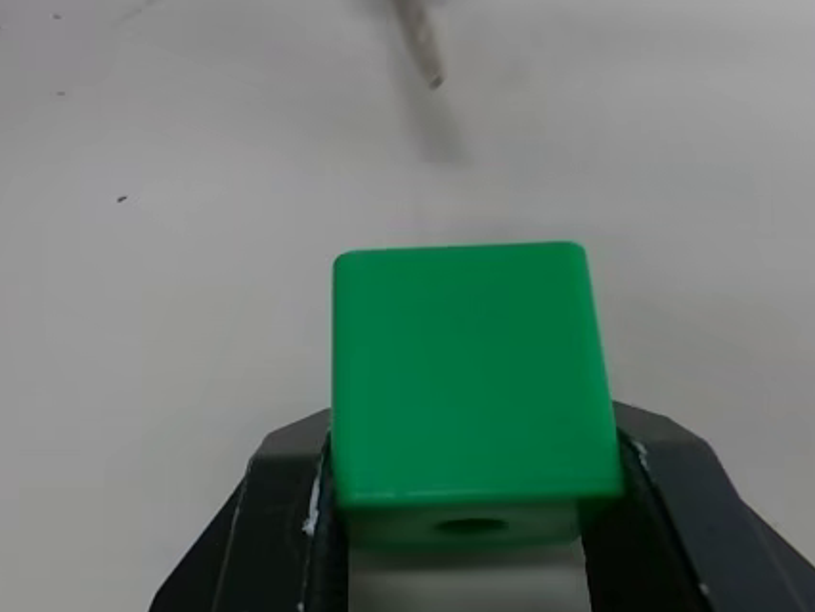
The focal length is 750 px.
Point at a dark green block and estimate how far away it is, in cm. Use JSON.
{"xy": [471, 391], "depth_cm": 7.5}
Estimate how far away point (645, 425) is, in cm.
7.9
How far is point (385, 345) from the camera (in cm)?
7.8
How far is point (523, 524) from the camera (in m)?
0.080
